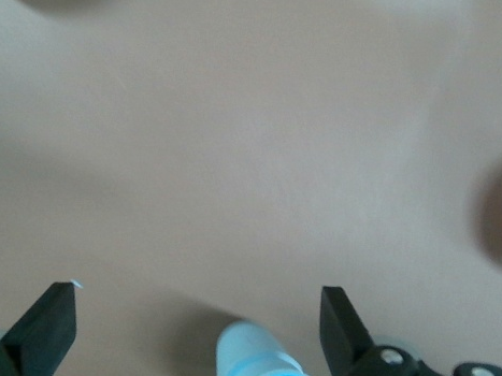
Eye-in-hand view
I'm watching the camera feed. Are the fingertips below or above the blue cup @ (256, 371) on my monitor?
above
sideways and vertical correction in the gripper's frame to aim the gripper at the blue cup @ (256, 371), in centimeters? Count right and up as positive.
3.3, -11.3
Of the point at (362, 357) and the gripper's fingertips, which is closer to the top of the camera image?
the gripper's fingertips
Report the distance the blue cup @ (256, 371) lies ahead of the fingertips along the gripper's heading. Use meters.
0.132
